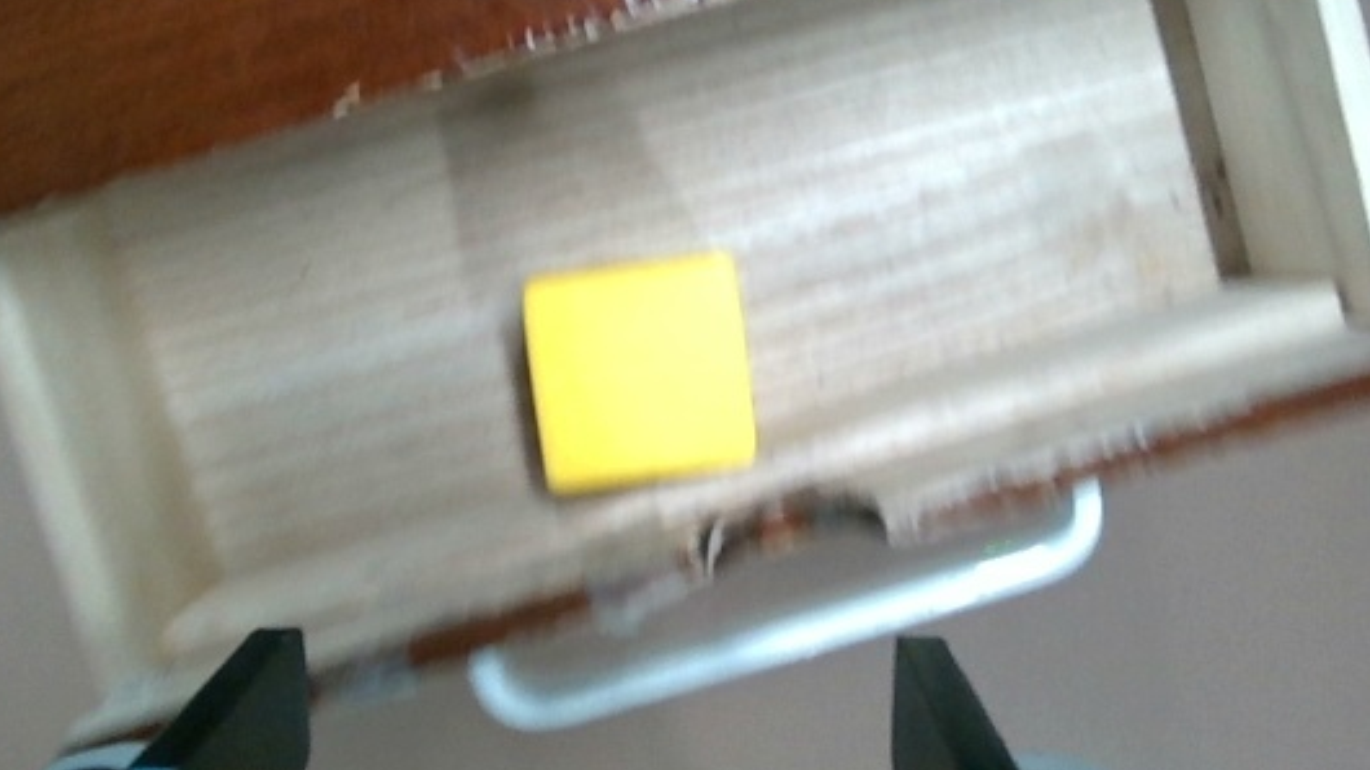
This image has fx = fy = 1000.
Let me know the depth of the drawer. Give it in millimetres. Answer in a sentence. That's 275 millimeters.
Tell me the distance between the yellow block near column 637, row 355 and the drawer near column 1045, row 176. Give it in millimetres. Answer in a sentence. The distance is about 129 millimeters.
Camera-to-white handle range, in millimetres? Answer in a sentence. That's 243 millimeters.
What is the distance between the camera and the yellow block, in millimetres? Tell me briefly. About 228 millimeters.
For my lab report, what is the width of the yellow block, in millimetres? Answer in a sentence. I'd estimate 48 millimeters.
